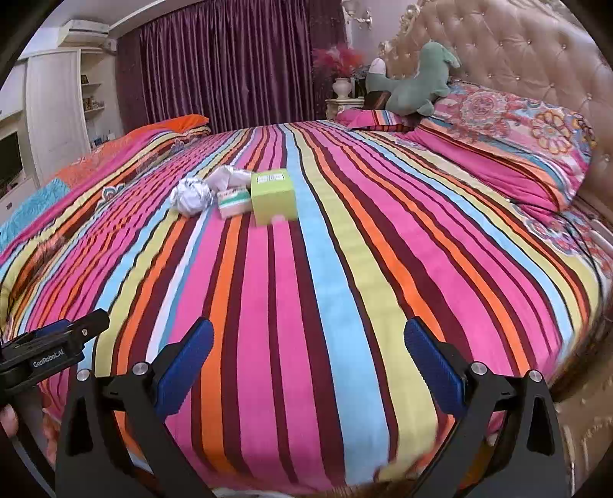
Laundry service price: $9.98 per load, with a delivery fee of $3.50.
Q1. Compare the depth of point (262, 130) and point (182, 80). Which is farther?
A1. point (182, 80)

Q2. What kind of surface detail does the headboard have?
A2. Button tufting

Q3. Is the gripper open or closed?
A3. Open

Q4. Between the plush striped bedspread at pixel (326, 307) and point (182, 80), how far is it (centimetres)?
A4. 321.5 centimetres

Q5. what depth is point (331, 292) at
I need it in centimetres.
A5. 20.7 centimetres

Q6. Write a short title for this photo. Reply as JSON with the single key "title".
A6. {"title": "Gripper over a bed with a few small items on it"}

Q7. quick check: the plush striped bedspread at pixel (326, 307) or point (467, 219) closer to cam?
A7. the plush striped bedspread at pixel (326, 307)

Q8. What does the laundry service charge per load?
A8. The laundry service charges $9.98 per load.

